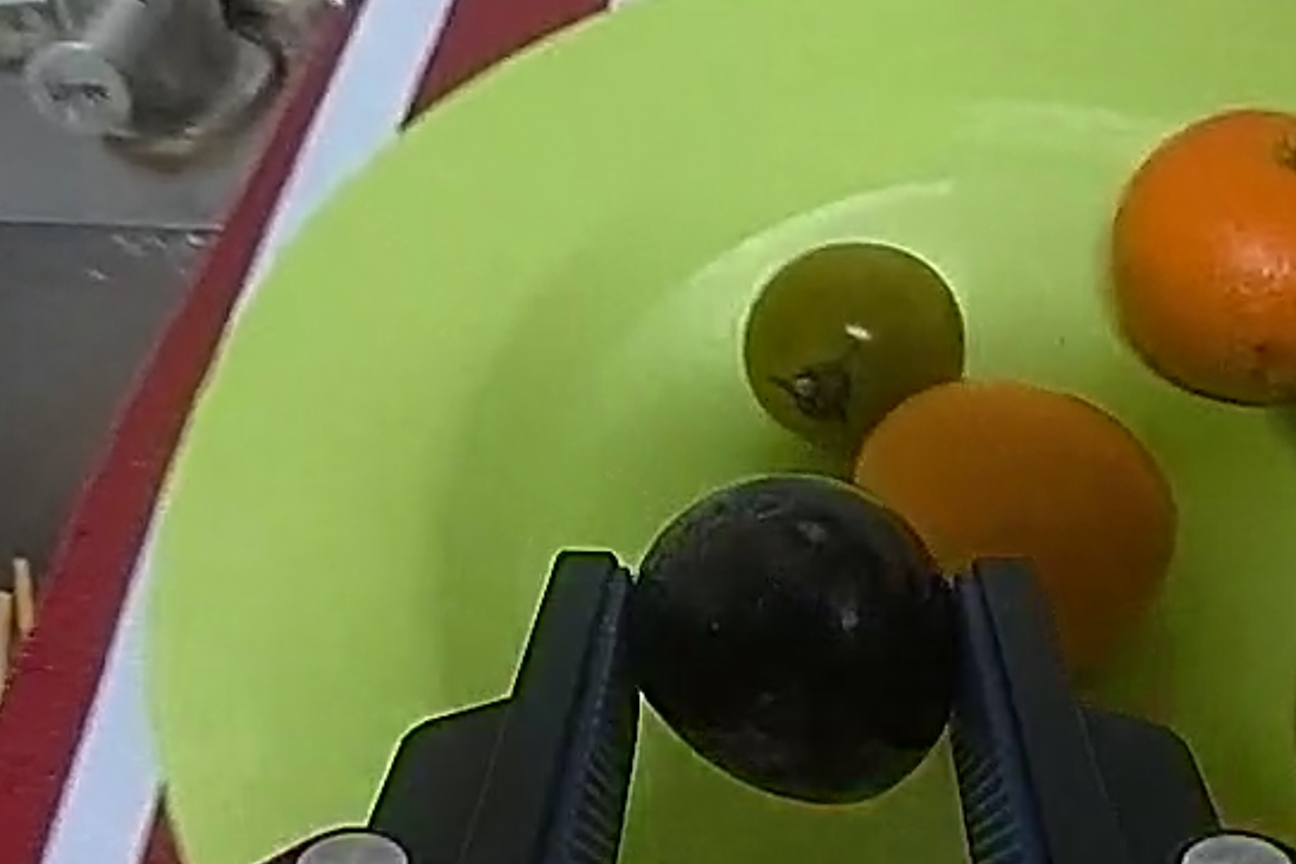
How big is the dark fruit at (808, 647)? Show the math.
Physical span ≈ 2.8 cm
Opposite edges: (678, 517), (919, 758)
Apparent span = √((919 − 678)² + (758 − 517)²) = 341 px
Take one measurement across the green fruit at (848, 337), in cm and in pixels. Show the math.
Physical span ≈ 2.8 cm
Opposite edges: (762, 402), (934, 273)
Apparent span = √((934 − 762)² + (402 − 273)²) = 215 px
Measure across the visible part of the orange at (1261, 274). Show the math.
Physical span ≈ 3.9 cm
Opposite edges: (1261, 110), (1261, 404)
Apparent span = 404 − 110 = 294 px
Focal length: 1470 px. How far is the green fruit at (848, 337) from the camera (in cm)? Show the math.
Depth = focal length × physical span ÷ apparent span = 1470 × 2.8 ÷ 215 = 19.1 cm
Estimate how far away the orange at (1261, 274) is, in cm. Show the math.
Depth = focal length × physical span ÷ apparent span = 1470 × 3.9 ÷ 294 = 19.5 cm
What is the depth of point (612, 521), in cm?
18.7
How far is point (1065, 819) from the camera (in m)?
0.08
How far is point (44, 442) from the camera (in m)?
0.23
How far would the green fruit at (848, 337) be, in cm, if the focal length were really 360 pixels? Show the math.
Depth = focal length × physical span ÷ apparent span = 360 × 2.8 ÷ 215 = 4.7 cm
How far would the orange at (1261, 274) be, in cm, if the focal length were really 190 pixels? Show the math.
Depth = focal length × physical span ÷ apparent span = 190 × 3.9 ÷ 294 = 2.5 cm
